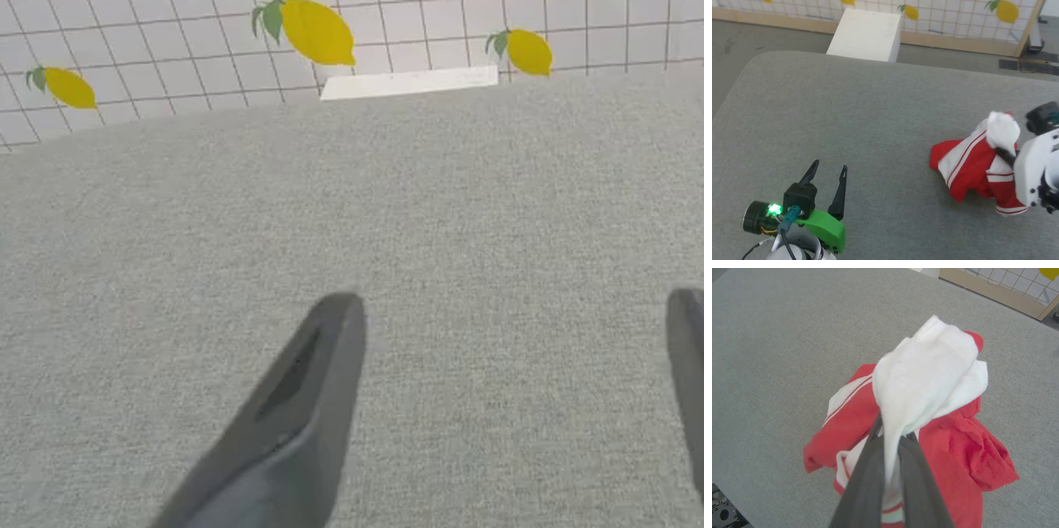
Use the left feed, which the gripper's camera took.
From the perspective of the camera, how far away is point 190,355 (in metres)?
0.30

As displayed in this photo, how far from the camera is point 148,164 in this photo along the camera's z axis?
439mm

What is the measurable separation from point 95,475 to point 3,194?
25.2 cm

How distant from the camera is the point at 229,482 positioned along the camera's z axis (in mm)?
77

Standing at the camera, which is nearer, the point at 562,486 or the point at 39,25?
the point at 562,486

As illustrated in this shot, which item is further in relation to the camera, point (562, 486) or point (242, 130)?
point (242, 130)

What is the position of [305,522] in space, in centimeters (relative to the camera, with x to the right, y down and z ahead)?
(-0.5, 2.8, 8.5)

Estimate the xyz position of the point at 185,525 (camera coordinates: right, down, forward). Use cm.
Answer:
(-1.5, 2.4, 7.2)

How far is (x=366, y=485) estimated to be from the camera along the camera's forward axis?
9.23 inches

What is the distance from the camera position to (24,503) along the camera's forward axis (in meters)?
0.27

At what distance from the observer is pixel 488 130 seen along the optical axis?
1.272 feet

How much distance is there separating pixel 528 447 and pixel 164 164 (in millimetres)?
280

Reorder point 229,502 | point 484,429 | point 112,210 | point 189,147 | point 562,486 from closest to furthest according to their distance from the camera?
point 229,502
point 562,486
point 484,429
point 112,210
point 189,147

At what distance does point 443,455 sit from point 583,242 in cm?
11.3

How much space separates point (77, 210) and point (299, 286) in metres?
0.16

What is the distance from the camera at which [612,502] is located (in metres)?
0.21

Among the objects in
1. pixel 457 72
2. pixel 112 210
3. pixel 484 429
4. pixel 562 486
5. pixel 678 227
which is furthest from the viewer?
pixel 457 72

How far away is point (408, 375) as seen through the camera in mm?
264

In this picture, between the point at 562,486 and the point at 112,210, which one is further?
the point at 112,210

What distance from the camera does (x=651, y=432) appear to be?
22.2 centimetres

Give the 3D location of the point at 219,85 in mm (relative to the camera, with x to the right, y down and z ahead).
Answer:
(-169, -236, 1038)

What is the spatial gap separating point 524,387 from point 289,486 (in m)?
0.18

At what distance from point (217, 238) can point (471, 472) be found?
7.00 inches
